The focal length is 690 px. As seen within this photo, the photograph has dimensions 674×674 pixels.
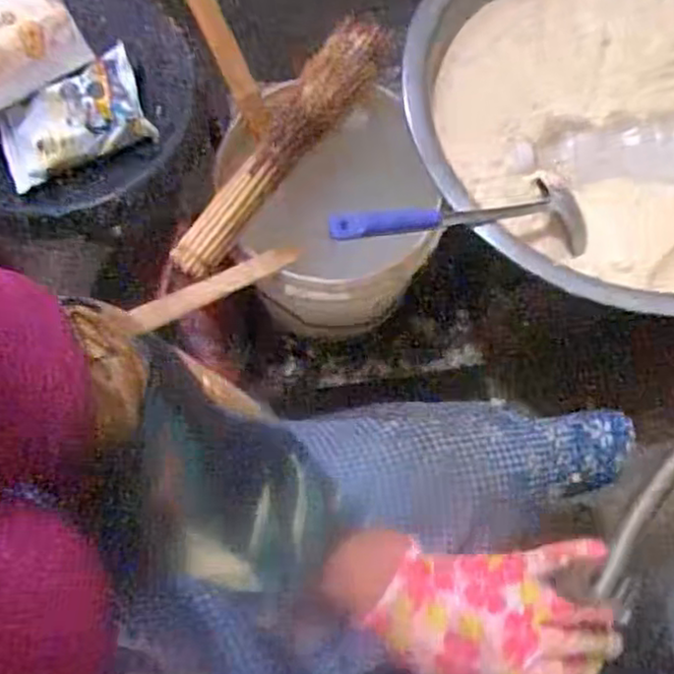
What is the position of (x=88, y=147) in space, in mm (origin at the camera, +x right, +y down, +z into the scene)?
(-236, -180, 652)

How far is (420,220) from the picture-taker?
661 mm

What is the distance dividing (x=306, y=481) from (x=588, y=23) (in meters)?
0.757

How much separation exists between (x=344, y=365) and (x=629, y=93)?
0.502 m

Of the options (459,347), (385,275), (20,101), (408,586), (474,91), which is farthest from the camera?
(459,347)

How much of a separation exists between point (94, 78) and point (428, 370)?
0.553 m

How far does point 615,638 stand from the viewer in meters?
0.464

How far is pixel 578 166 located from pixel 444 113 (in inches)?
6.77

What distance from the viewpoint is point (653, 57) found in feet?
2.850

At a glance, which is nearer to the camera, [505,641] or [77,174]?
[505,641]

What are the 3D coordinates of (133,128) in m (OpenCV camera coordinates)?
(-0.194, -0.199, 0.656)

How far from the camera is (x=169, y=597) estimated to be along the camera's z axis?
41.8cm

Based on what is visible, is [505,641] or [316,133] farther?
[316,133]

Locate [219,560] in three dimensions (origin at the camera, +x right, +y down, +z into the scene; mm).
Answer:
(-71, 136, 427)

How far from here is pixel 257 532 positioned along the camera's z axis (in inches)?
16.78

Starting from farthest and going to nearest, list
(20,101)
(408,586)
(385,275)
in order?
(385,275), (20,101), (408,586)

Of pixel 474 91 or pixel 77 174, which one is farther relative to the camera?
pixel 474 91

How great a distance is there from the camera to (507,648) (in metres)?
0.433

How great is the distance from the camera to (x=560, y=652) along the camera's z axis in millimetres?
446

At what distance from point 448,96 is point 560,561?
1.932 feet

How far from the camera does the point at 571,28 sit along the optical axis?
0.883 metres

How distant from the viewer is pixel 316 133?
29.83 inches

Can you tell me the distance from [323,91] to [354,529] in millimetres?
508
